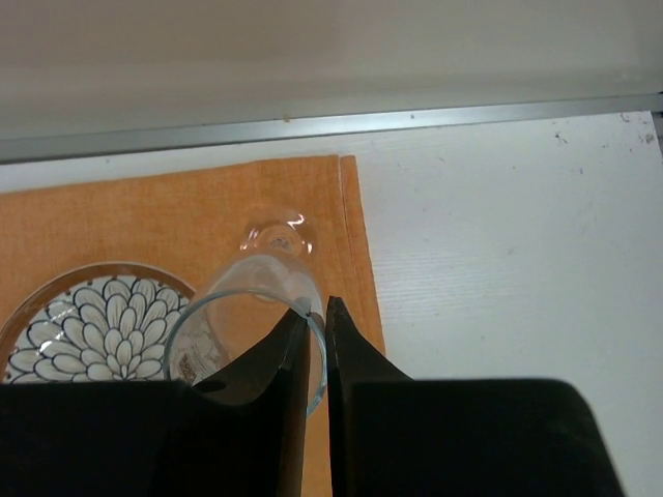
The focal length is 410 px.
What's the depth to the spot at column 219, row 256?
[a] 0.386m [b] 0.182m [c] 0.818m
a
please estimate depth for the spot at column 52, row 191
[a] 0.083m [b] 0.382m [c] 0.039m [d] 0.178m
b
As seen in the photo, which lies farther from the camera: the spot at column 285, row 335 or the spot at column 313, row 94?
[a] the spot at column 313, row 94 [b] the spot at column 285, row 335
a
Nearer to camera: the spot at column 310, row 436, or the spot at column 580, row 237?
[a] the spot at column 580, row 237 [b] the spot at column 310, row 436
b
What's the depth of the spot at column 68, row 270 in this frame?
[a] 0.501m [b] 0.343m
b
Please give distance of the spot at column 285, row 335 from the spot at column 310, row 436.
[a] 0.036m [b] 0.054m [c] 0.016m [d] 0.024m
a
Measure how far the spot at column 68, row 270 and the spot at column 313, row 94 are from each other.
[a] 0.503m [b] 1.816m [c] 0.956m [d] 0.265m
d
